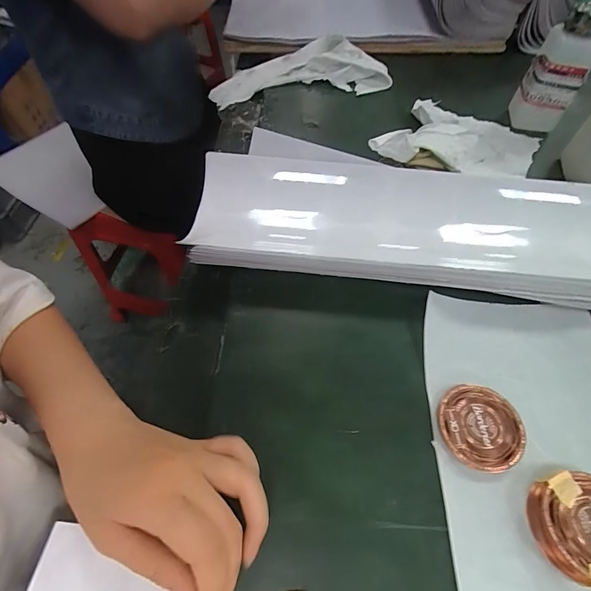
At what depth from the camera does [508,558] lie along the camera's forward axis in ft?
0.739

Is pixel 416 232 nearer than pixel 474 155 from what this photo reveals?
Yes

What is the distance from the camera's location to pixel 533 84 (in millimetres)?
430

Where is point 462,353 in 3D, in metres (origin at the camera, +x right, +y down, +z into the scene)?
(0.141, 0.049, 0.296)

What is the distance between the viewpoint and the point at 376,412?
0.892ft

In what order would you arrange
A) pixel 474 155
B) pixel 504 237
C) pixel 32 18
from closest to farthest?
pixel 504 237, pixel 474 155, pixel 32 18

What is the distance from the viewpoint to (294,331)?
30.8cm

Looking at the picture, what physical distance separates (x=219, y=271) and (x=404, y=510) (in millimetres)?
254

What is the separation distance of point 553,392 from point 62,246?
5.027 ft

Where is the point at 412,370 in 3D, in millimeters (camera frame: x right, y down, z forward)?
(95, 61, 286)

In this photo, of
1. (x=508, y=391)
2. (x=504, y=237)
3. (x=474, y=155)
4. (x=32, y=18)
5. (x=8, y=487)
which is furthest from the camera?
(x=32, y=18)

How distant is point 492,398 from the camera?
0.268 meters

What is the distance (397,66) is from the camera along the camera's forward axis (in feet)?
1.843

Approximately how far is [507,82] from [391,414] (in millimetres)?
538

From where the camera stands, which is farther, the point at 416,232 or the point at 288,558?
the point at 416,232

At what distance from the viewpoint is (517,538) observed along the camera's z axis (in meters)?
0.232

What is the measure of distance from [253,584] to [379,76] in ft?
2.014

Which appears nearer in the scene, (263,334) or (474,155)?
(263,334)

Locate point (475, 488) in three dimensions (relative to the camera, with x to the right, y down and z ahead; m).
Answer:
(0.126, 0.135, 0.245)

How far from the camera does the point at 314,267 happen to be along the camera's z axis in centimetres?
31.5

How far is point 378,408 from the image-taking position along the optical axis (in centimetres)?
27.3

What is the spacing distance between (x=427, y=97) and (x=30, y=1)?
0.576 meters

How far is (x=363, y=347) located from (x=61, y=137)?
3.622ft
